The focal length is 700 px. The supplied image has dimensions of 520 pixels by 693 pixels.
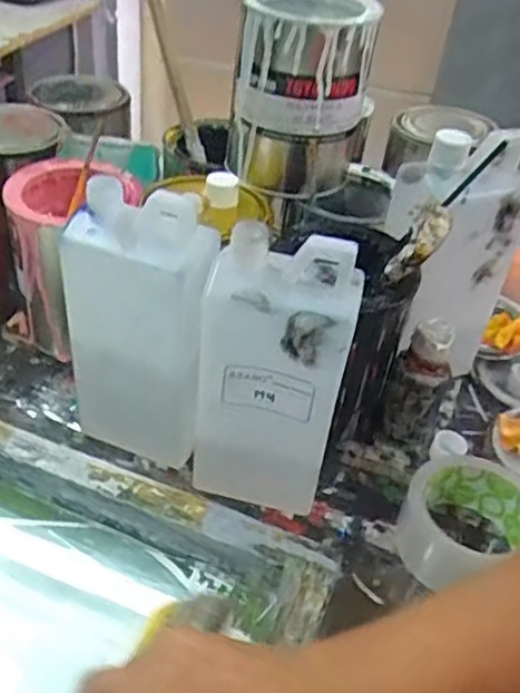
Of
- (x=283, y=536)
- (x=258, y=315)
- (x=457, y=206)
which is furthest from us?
(x=457, y=206)

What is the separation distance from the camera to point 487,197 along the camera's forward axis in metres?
0.538

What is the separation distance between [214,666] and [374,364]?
10.59 inches

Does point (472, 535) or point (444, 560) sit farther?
point (472, 535)

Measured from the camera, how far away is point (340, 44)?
0.521 metres

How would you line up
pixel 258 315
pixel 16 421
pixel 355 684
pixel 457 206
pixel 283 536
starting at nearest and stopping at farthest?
1. pixel 355 684
2. pixel 258 315
3. pixel 283 536
4. pixel 457 206
5. pixel 16 421

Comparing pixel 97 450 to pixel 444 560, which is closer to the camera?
pixel 444 560

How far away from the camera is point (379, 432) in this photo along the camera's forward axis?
0.576 metres

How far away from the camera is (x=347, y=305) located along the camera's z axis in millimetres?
424

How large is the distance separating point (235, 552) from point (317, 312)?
0.574 feet

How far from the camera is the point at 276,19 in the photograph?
51.3 cm

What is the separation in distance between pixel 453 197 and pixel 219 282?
0.708ft

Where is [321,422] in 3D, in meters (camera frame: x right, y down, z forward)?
(0.041, 0.051, 0.475)

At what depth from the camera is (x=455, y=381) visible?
26.61 inches

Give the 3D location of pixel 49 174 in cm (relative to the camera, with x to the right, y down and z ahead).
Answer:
(-18.1, -14.8, 60.3)

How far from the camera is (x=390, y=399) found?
22.00 inches

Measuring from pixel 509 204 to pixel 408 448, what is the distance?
8.07 inches

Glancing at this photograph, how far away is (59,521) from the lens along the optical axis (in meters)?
0.505

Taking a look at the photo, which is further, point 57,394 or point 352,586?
point 57,394

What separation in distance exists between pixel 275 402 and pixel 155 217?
0.471 feet

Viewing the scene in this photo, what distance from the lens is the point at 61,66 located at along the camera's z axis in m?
1.955

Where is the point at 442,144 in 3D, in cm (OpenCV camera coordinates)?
(12.9, -14.3, 51.1)

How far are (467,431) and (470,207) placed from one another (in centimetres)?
20.7
